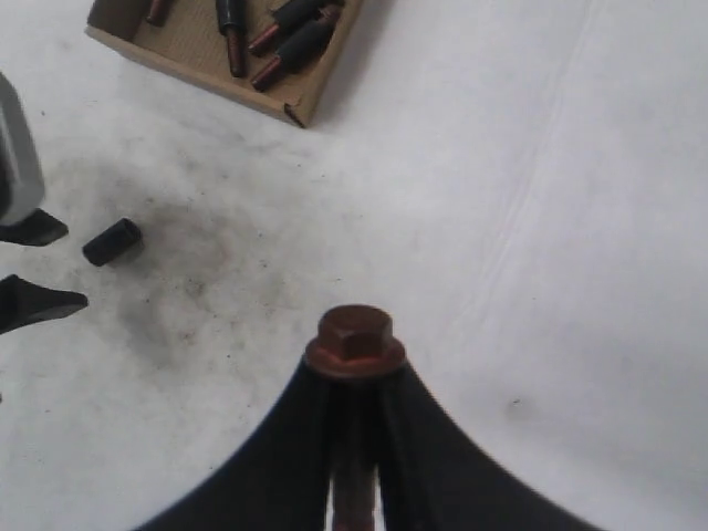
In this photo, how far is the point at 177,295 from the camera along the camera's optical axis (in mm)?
362

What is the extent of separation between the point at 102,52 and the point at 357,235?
0.233 meters

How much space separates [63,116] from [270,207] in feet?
0.565

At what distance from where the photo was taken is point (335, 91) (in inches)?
14.15

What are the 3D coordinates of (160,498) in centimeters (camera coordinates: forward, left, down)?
(34.7, 12.3, 16.3)

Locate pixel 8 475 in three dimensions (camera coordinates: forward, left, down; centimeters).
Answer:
(36.8, 23.4, 15.9)

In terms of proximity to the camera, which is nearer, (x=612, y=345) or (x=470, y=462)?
(x=470, y=462)

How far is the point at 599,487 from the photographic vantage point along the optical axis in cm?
30.0

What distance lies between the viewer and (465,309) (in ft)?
1.070

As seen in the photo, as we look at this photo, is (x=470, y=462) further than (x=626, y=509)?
No

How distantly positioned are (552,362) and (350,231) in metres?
0.143

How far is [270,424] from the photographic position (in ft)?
0.281

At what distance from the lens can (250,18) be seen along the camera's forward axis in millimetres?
375

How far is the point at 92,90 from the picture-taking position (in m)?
0.393

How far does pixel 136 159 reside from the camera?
0.380 m

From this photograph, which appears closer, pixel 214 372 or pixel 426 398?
pixel 426 398

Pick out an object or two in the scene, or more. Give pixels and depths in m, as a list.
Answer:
- cardboard box (199, 75): 0.338 m
- sleeve (111, 240): 0.358 m
- copper-coloured bolt (355, 342): 0.101 m

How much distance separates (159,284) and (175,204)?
0.182ft
